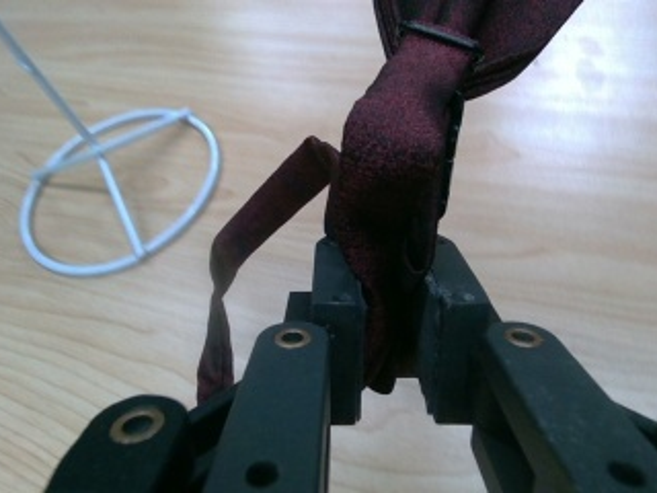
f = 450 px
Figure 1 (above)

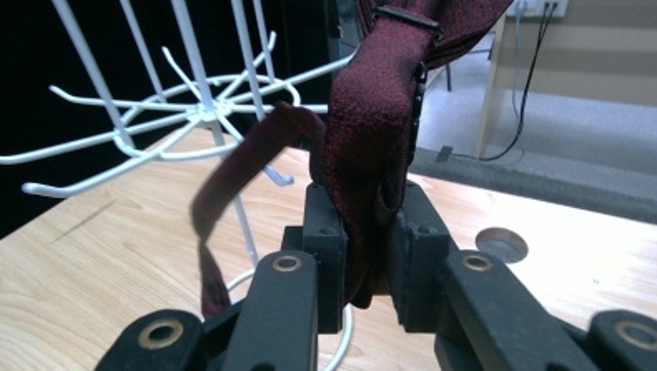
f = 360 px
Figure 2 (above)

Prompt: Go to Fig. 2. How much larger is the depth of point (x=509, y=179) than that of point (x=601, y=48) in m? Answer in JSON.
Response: {"estimate_m": 0.281}

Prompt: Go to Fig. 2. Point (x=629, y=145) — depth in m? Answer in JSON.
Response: {"estimate_m": 1.475}

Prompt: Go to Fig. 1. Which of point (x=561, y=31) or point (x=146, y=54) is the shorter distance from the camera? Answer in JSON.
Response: {"estimate": "point (x=561, y=31)"}

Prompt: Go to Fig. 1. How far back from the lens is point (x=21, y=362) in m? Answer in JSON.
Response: {"estimate_m": 0.241}

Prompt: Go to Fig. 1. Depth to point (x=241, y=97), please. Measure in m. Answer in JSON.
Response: {"estimate_m": 0.324}

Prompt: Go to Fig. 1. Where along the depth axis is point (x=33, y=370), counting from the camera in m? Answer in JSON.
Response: {"estimate_m": 0.237}

